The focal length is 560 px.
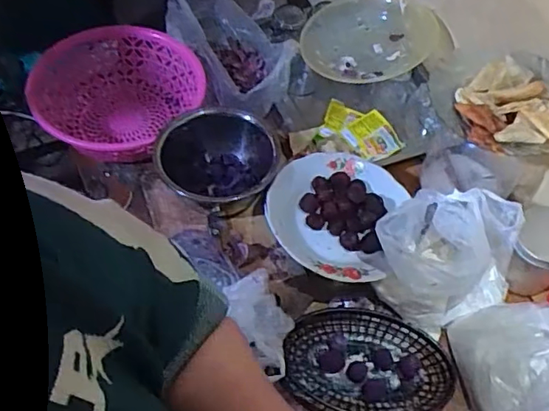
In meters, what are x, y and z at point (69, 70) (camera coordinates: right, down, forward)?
(-0.369, -0.244, 1.007)

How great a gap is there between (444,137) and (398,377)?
39.0cm

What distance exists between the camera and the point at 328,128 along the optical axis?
37.34 inches

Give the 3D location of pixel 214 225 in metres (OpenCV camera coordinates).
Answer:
(-0.089, 0.029, 0.826)

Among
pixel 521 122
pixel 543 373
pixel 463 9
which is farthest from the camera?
pixel 463 9

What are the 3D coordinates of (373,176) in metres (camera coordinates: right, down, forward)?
(0.145, -0.043, 0.826)

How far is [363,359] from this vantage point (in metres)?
0.73

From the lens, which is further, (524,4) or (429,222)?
(524,4)

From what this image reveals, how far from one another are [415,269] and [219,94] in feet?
1.49

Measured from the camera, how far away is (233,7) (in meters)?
0.99

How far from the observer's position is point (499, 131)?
0.68 m

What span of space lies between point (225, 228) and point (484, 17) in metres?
0.52

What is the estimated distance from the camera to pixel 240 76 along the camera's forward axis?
0.98m

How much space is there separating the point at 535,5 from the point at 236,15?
48.3cm

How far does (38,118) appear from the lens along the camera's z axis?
830 mm

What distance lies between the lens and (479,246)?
2.408 ft

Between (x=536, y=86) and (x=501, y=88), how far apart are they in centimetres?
4.9

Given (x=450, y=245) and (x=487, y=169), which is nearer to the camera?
(x=450, y=245)

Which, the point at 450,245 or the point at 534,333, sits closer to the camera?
the point at 534,333

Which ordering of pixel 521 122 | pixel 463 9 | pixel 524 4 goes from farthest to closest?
pixel 463 9 > pixel 524 4 > pixel 521 122

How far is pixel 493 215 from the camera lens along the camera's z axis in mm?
741

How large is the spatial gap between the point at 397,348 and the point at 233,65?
1.779ft

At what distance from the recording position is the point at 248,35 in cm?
98.9
